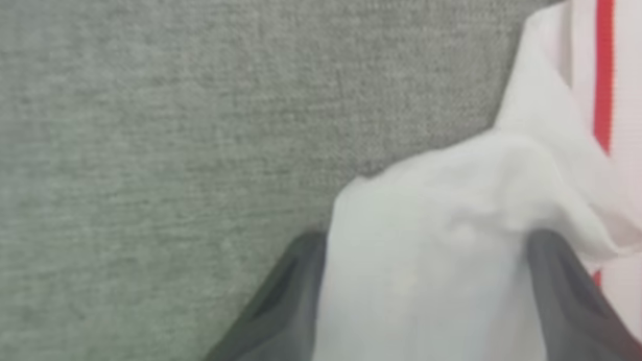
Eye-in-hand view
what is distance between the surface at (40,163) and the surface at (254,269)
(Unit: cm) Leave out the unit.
4.3
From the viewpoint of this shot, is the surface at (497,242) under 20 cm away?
yes
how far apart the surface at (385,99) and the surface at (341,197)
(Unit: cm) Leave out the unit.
2.1
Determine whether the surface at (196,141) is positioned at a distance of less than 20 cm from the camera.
yes
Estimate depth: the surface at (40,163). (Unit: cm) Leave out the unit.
10.7
